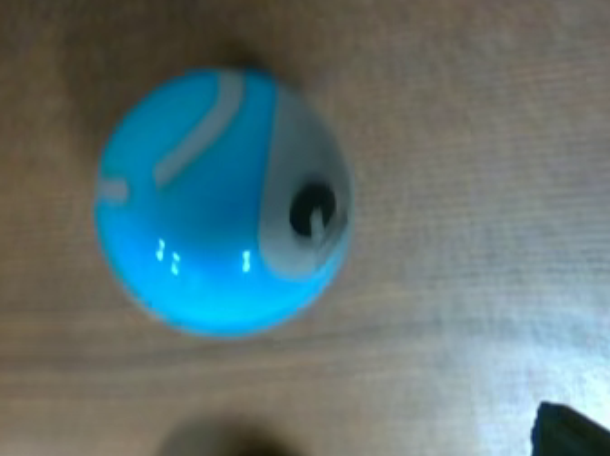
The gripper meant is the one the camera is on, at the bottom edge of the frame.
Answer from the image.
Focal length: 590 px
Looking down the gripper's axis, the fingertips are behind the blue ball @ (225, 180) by 0.036 meters.
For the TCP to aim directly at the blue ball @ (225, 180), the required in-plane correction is 0.002 meters to the left and 0.032 meters up.
